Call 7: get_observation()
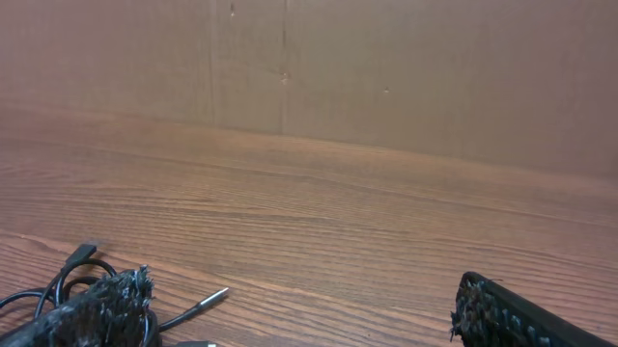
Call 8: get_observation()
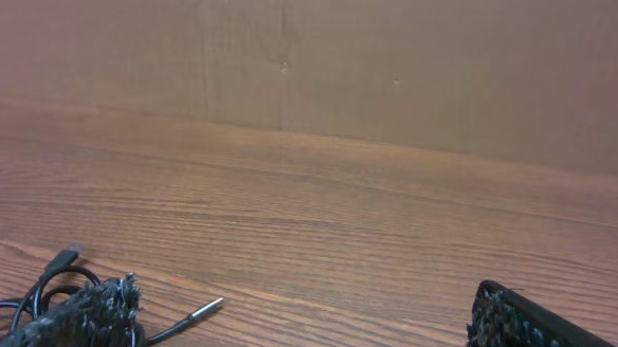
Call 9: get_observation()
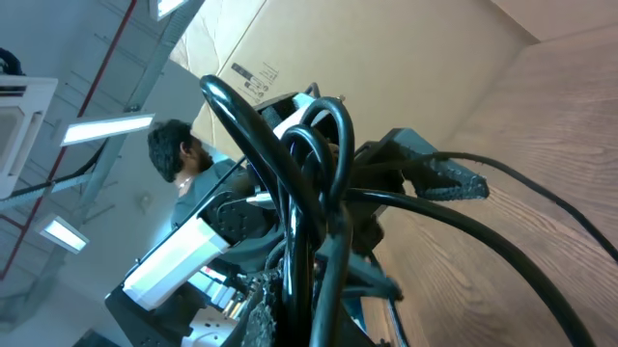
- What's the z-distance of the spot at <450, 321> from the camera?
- 520 millimeters
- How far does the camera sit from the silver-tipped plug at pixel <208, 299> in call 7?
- 289 millimeters
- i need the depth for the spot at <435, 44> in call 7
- 520 millimeters
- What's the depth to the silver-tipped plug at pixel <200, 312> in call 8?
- 289 millimeters
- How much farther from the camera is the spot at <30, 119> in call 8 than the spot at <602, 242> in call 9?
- 247 millimeters
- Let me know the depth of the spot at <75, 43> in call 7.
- 648 millimeters
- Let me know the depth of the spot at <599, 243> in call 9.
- 386 millimeters
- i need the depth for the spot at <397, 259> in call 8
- 360 millimeters
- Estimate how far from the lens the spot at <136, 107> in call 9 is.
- 3412 millimeters
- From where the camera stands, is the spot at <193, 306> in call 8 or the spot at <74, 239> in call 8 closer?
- the spot at <193, 306> in call 8
